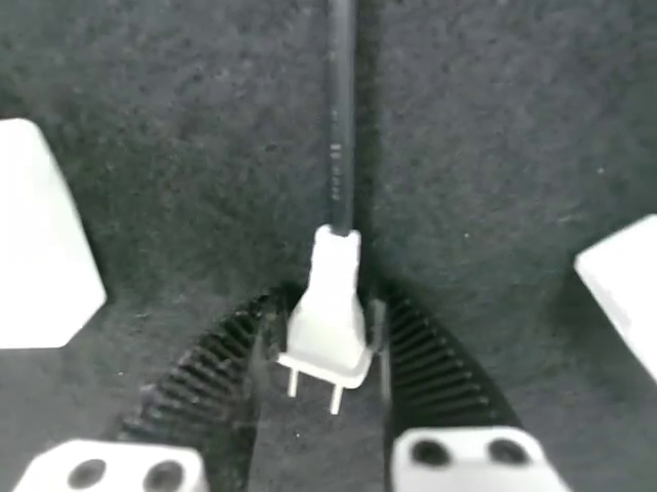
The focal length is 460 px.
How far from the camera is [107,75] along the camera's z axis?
9.4cm

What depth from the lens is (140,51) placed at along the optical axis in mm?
90

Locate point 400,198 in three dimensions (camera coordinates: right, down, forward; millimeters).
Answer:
(17, -9, 101)

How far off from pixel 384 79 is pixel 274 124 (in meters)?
0.024

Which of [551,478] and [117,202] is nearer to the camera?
[551,478]

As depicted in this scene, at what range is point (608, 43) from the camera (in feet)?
0.265

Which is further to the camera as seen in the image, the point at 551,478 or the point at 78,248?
the point at 78,248

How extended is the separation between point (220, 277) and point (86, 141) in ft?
0.142

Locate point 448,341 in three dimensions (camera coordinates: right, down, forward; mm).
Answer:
(27, 22, 101)

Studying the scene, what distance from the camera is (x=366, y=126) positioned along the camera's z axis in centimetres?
9.3

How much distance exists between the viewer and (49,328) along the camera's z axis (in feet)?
0.354

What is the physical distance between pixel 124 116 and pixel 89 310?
5.1 cm

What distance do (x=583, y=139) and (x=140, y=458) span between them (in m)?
0.097

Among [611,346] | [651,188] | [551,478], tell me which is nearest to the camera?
[551,478]

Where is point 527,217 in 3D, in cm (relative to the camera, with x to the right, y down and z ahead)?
(4.4, -0.5, 10.0)

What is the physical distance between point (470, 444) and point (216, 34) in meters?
0.085

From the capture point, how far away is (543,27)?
8.1 centimetres

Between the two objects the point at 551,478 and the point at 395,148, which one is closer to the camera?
the point at 551,478

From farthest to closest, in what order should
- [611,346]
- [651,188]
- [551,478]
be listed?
1. [611,346]
2. [651,188]
3. [551,478]

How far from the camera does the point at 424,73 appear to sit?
8.7cm

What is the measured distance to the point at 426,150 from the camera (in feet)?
0.311

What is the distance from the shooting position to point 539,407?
5.15 inches
